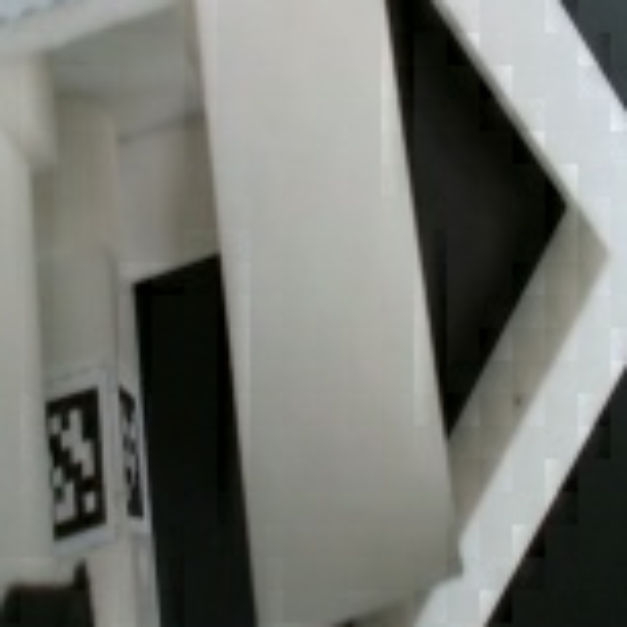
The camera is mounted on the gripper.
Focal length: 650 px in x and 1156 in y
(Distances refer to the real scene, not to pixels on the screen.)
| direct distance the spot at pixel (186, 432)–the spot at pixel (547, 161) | 13.0 centimetres |
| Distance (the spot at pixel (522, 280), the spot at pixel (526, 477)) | 4.1 centimetres |
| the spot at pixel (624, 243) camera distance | 19.7 centimetres |
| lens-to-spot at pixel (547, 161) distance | 19.3 centimetres |
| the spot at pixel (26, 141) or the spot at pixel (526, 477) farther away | the spot at pixel (526, 477) |
